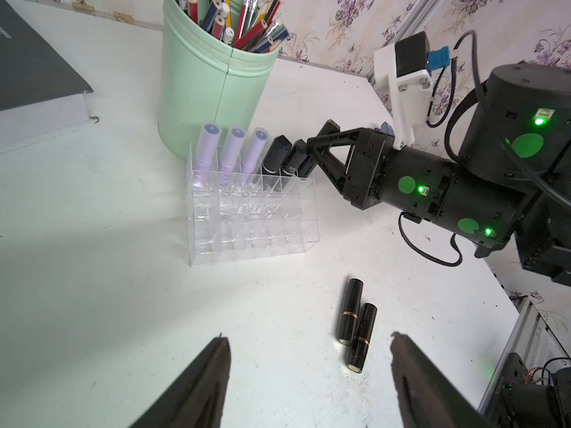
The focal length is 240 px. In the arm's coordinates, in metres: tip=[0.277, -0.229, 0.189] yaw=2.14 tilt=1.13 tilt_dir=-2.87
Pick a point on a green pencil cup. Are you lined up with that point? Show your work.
Green pencil cup: pixel (211, 93)
Spot straight below the gripper: (212, 366)
Error right in the picture ≈ -0.066 m
Error up in the picture ≈ 0.198 m
Picture right, in the arm's axes = (cos(yaw), sin(yaw)) = (cos(2.14), sin(2.14)) = (-0.539, 0.842)
Picture up, in the arm's axes = (-sin(yaw), cos(yaw)) = (-0.842, -0.539)
Move = error right × picture right + error up × picture up = -0.066 × (-0.539, 0.842) + 0.198 × (-0.842, -0.539) = (-0.131, -0.162) m
Target = tip + move = (0.277, -0.229) + (-0.131, -0.162) = (0.146, -0.391) m
Distance to move = √((-0.131)² + (-0.162)²) = 0.208 m
Lined up (within 0.02 m)? 0.208 ≥ 0.02, so no
